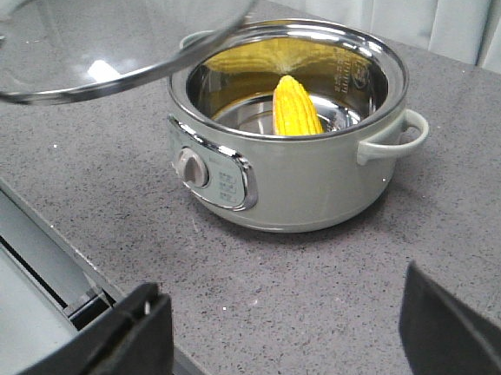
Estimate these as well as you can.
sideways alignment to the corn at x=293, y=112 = right: 14 mm
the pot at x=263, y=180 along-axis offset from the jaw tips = 253 mm
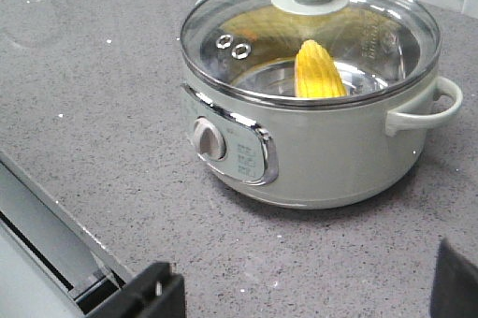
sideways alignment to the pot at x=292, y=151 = left: 8 mm
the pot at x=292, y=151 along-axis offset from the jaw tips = 251 mm
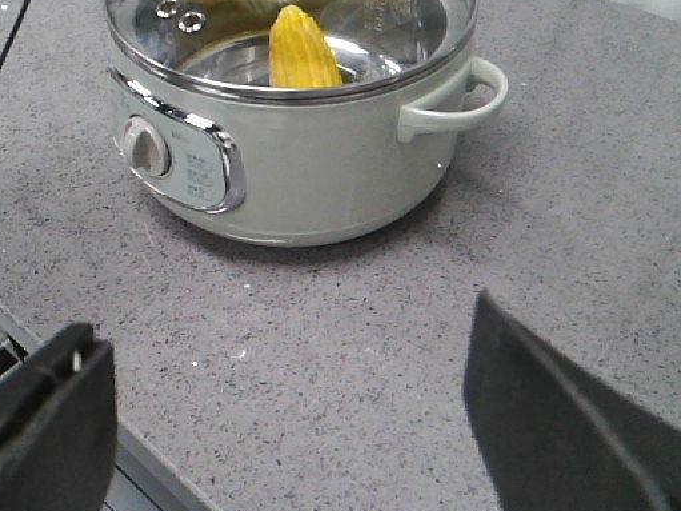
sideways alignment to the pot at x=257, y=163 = left: 14 mm
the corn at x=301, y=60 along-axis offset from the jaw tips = 351 mm
